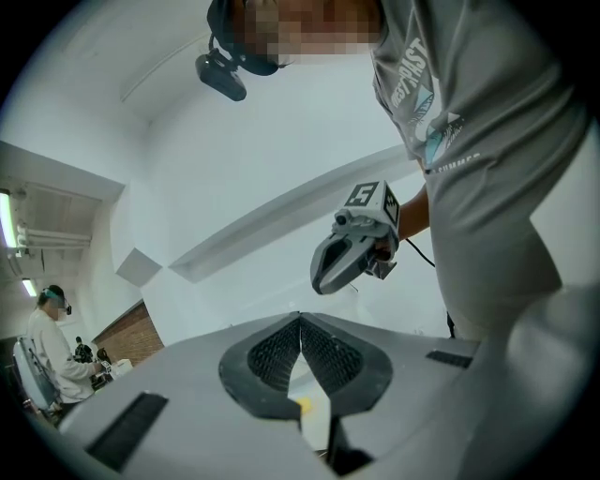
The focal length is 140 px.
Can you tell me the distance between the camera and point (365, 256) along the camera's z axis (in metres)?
0.18

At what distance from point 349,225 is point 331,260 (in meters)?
0.07

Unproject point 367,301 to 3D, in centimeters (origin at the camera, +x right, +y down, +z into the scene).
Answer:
(36.2, 33.3, 69.4)

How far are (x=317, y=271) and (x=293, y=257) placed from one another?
55.0 cm

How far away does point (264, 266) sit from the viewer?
0.75 m

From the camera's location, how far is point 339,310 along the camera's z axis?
2.324ft

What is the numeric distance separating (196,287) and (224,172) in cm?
73.2

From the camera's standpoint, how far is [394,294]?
0.68 metres

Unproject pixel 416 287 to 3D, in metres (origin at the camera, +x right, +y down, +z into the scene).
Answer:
(0.686, 0.278, 0.675)

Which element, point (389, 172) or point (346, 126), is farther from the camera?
point (389, 172)

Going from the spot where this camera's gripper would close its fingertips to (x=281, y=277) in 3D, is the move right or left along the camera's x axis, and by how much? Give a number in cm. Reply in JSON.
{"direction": "left", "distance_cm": 10.8}

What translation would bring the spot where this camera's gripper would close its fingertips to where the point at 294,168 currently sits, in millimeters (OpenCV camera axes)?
(-32, -361, 454)

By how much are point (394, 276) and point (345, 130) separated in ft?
2.58

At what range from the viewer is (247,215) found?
0.61m

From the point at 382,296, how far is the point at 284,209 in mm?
721

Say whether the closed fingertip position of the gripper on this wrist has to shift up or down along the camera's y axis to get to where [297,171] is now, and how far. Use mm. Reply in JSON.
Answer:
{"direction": "up", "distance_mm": 347}

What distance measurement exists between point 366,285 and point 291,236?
47.6 centimetres

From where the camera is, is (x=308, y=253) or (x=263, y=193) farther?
(x=308, y=253)

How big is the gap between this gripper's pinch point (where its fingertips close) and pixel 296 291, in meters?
0.66

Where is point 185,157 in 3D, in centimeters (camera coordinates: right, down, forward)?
(-65.3, -46.8, 60.3)

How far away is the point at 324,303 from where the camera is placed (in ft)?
2.36

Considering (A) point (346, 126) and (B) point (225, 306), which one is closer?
(A) point (346, 126)

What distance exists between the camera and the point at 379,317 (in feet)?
2.27

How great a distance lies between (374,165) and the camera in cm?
66.7

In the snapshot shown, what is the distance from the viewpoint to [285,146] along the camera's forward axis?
566 millimetres
